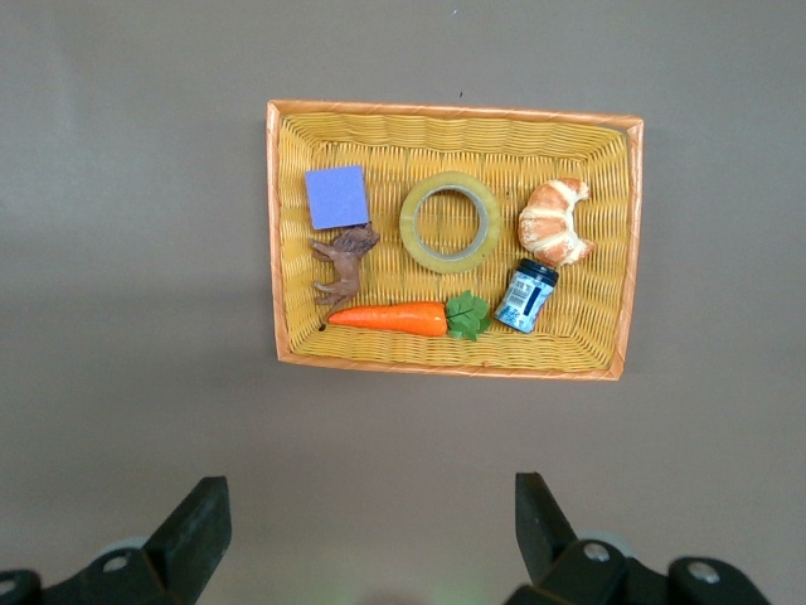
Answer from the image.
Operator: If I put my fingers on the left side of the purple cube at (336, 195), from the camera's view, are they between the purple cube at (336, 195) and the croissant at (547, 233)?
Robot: no
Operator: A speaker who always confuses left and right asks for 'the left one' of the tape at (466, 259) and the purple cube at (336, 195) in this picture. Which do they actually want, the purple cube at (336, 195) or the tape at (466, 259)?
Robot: the tape
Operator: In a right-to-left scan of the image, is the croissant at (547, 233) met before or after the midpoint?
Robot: before
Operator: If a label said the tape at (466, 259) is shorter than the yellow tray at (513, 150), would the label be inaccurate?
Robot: no
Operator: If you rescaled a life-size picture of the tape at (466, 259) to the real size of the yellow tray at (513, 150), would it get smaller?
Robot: no
